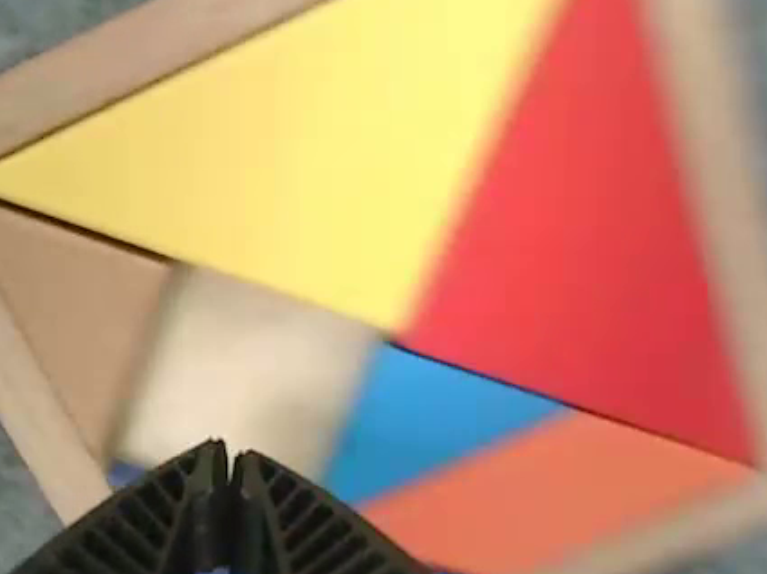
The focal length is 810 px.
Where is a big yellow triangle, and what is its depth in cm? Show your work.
Pixel: (304, 161)
Edge pixels: (276, 26), (410, 303)
Size in the image = √((410 - 276)² + (303 - 26)²) = 308 px
Real size ≈ 4.7 cm
Distance from the camera = focal length · real size / size in the image = 810 · 4.7 / 308 = 12.4 cm
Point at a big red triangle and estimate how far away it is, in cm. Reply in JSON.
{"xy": [569, 295], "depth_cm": 13.2}
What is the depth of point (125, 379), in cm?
13.4
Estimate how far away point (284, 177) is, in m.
0.124
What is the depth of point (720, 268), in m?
0.137
